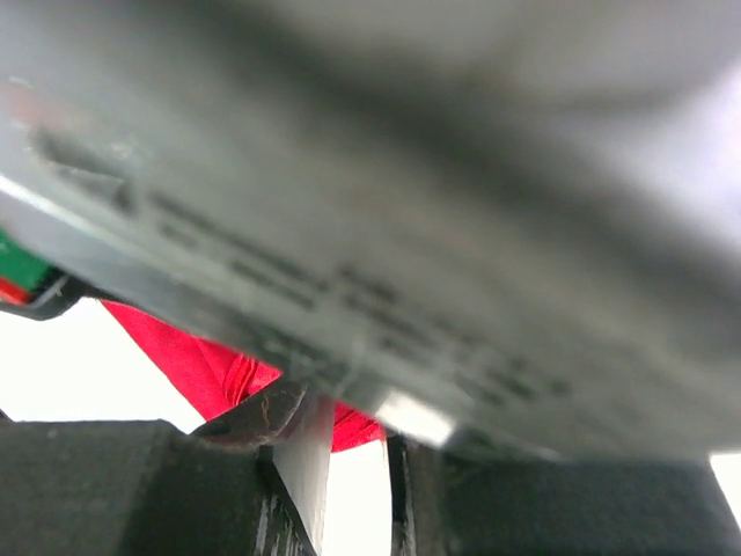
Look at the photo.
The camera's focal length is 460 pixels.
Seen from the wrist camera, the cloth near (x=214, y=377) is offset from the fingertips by 6 cm left.
